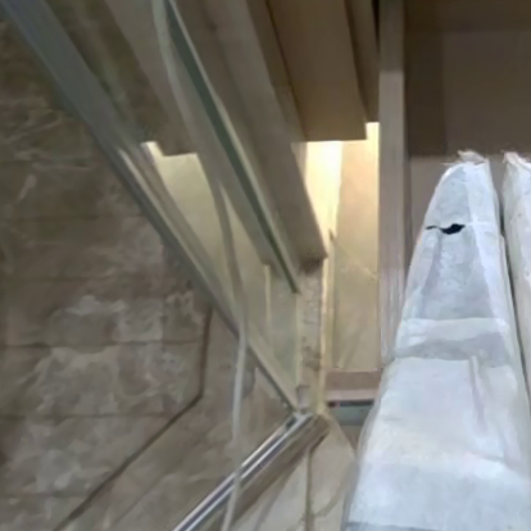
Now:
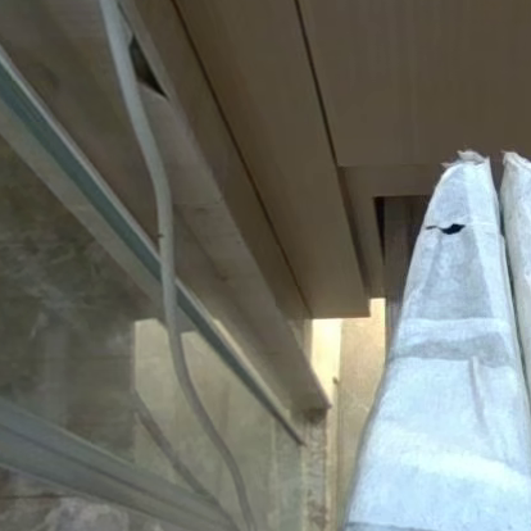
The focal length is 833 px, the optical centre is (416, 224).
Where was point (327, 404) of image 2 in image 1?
[324, 254]
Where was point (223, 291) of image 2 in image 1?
[212, 50]
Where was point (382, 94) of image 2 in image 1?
out of view
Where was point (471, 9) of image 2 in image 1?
out of view
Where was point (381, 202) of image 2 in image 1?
out of view
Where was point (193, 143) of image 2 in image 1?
out of view
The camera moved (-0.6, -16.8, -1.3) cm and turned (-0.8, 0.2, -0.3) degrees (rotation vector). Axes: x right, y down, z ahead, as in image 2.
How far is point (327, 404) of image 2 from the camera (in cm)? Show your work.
Match in image 1: (324, 254)
Lens distortion: small
Without the rotation = (324, 254) rotated by (0.8, -0.2, 0.3) degrees = (321, 242)
Parallax in y = 242 − 404 = -162 px
Pixels from centre = 242 − 224 = 18 px
Depth = (focal length × move down − pixels from centre × move ahead) / parallax = (833 × (-16.8) − 18 × (-1.3)) / (-162) = (-13994.4 − (-23.4)) / (-162) = -13971 / (-162) = 86.2 cm
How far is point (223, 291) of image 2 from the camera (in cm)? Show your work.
Match in image 1: (212, 50)
Lens distortion: small
Without the rotation = (212, 50) rotated by (0.8, -0.2, 0.3) degrees = (209, 37)
Parallax in y = 37 − 291 = -254 px
Pixels from centre = 37 − 224 = -187 px
Depth = (focal length × move down − pixels from centre × move ahead) / parallax = (833 × (-16.8) − (-187) × (-1.3)) / (-254) = (-13994.4 − 243.1) / (-254) = -14237.5 / (-254) = 56.1 cm
